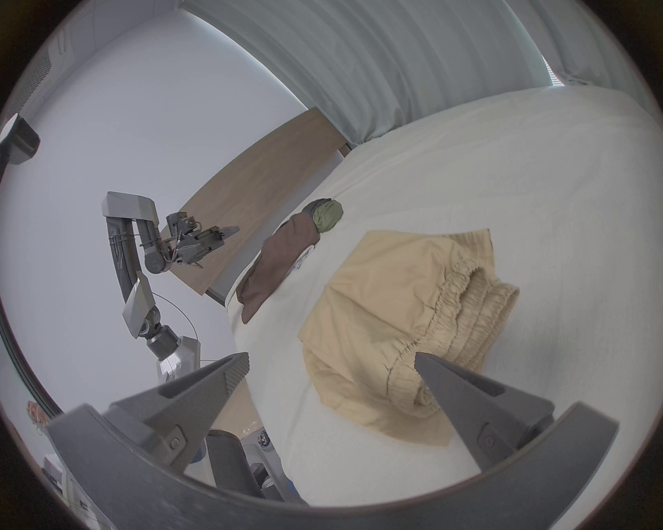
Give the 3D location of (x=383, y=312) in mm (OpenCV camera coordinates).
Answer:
(67, 58, 215)

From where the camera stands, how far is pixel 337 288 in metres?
0.279

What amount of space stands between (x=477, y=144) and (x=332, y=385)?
58.7 centimetres

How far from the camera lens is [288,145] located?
3.411 ft

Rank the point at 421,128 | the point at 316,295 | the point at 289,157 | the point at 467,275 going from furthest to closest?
the point at 289,157, the point at 421,128, the point at 316,295, the point at 467,275

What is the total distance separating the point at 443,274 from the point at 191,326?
1.225 metres

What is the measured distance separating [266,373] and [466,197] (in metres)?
0.488

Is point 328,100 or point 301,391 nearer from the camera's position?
point 301,391

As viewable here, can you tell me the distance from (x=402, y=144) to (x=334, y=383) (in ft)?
2.864

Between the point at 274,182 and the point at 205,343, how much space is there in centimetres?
108.1

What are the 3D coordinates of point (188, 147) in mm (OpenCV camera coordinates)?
(-841, -704, 760)

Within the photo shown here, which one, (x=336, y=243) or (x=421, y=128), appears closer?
(x=336, y=243)

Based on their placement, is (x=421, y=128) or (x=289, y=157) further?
(x=289, y=157)

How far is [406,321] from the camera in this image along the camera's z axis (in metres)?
0.185

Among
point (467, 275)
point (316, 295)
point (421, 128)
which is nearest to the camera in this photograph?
point (467, 275)

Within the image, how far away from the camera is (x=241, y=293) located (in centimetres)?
60.3

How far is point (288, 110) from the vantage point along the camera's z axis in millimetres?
1069

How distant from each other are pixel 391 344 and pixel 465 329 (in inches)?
2.84

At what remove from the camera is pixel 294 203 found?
1119 mm

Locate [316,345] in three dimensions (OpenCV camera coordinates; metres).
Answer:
(-0.019, 0.108, 0.232)

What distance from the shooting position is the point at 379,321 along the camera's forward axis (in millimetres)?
187

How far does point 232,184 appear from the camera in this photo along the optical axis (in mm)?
887

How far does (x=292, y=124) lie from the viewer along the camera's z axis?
1.038 metres
